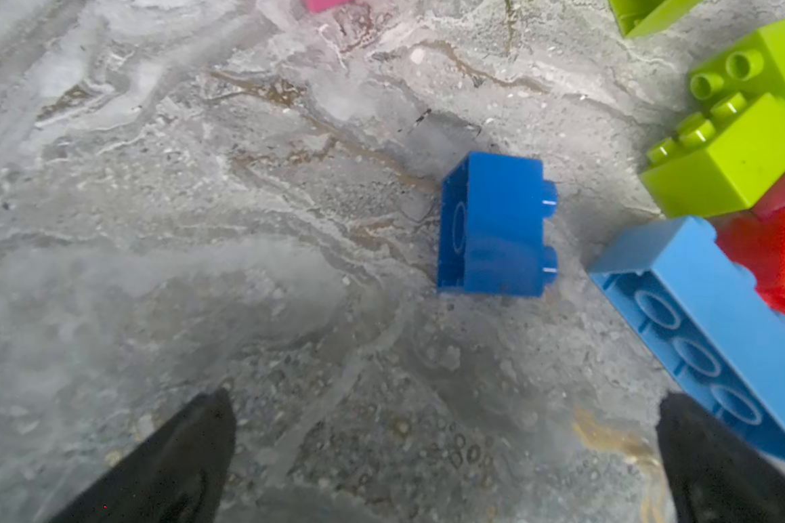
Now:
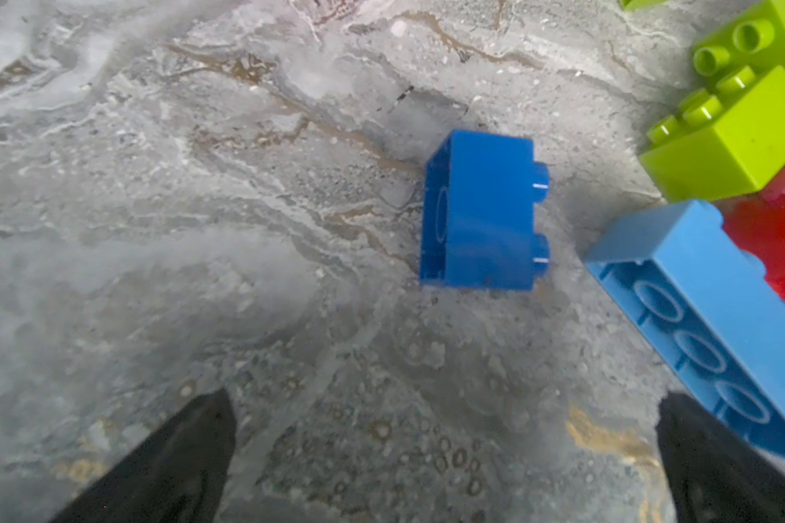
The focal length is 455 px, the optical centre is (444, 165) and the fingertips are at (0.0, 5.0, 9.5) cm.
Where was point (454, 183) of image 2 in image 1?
[472, 200]
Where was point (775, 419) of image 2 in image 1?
[766, 420]
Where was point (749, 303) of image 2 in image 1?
[741, 312]
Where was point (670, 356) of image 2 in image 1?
[669, 361]
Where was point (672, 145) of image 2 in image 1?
[670, 165]
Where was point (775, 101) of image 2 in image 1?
[764, 126]
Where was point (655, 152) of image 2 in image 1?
[654, 171]
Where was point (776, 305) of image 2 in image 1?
[767, 314]
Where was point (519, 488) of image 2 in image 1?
[528, 483]
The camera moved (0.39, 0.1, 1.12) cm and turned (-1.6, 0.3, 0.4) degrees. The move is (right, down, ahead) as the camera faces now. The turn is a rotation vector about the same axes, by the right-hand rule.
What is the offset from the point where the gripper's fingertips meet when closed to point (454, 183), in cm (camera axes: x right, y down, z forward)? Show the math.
Match in image 1: (472, 200)
Lens distortion: small
Without the rotation = (472, 200) rotated by (1.6, -0.3, -0.4) degrees = (470, 187)
Shift in x = 470 − 454 = 16 px
Pixels from centre = 470 − 444 = 26 px
Depth = (focal length × move right − pixels from centre × move ahead) ÷ shift = (455 × 0.39 − 26 × 1.12) ÷ 16 = (177.45 − 29.12) ÷ 16 = 148.33 ÷ 16 = 9.3 cm
Right of the camera = (x − centre x) × depth ÷ focal length = (454 − 444) × 9.3 ÷ 455 = 0.2 cm
Down from the camera = (y − centre y) × depth ÷ focal length = (183 − 165) × 9.3 ÷ 455 = 0.4 cm
Offset = (right, down, depth) − fingertips = (0.2, 0.4, 9.3) − (0.0, 5.0, 9.5) = (0.2, -4.6, -0.2) cm
If I closed now, would that point be between the fingertips? no
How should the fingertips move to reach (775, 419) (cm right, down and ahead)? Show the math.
Match in image 1: (766, 420)
Lens distortion: small
Without the rotation = (766, 420) rotated by (1.6, -0.3, -0.4) degrees = (759, 400)
Shift in y = 400 − 419 = -19 px
Pixels from centre = 400 − 165 = 235 px
Depth = (focal length × move down − pixels from centre × move ahead) ÷ shift = (455 × 0.1 − 235 × 1.12) ÷ (-19) = (45.5 − 263.2) ÷ (-19) = -217.7 ÷ (-19) = 11.5 cm
Right of the camera ≈ 8.4 cm
Down from the camera ≈ 6.0 cm
Offset = (right, down, depth) − fingertips = (8.4, 6.0, 11.5) − (0.0, 5.0, 9.5) = (8.4, 1.0, 2.0) cm
If I closed now, would that point be between the fingertips? no
